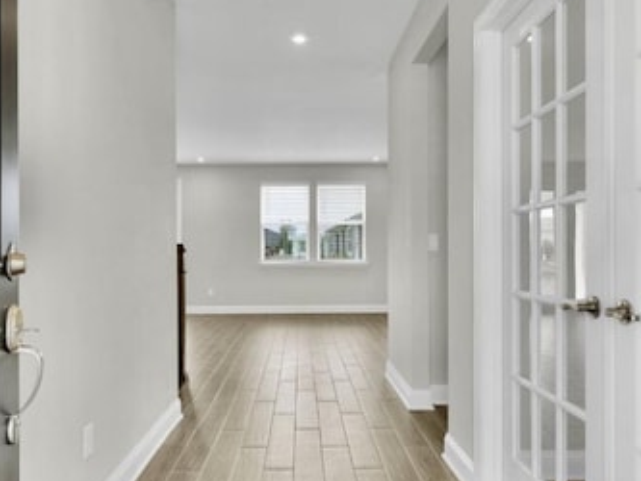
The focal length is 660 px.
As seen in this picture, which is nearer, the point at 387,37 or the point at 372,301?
the point at 387,37

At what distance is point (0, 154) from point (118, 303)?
1745mm

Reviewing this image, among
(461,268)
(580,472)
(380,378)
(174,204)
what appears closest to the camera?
(580,472)

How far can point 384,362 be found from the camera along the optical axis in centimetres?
620

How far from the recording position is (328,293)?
430 inches

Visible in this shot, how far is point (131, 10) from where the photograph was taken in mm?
2926

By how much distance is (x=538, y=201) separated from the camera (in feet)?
7.44

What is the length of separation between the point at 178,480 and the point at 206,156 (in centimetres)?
745

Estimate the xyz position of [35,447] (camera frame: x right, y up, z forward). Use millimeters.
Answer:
(-799, -578, 1838)

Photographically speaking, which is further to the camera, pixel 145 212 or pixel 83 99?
pixel 145 212

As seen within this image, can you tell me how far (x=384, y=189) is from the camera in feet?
35.8

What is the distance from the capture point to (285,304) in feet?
35.7

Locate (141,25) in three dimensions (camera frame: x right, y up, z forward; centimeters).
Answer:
(-86, 103, 310)

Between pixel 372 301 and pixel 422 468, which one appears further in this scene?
pixel 372 301

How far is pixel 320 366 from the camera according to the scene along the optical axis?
595 cm

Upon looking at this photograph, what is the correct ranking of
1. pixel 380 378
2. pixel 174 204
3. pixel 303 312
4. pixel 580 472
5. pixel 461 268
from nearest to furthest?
pixel 580 472
pixel 461 268
pixel 174 204
pixel 380 378
pixel 303 312

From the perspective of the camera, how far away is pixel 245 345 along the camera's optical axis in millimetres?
7263

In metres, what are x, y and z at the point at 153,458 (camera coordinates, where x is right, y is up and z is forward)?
(-0.81, -1.06, 3.20)

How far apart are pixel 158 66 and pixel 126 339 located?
152 centimetres

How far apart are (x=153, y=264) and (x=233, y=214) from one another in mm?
7417

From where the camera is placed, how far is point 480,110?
263cm

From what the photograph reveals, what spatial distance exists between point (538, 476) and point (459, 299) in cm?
95

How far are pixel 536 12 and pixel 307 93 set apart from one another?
3.93 metres
